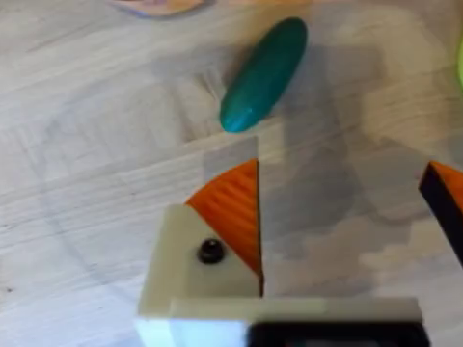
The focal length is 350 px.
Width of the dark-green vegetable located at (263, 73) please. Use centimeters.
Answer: About 3.6 centimeters
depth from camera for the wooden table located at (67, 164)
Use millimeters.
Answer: About 271 millimeters
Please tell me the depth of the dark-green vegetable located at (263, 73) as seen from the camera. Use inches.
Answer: About 9.6 inches
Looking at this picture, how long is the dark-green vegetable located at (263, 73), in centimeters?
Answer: About 9.6 centimeters
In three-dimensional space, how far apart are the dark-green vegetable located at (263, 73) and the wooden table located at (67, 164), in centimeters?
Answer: About 16.6 centimeters
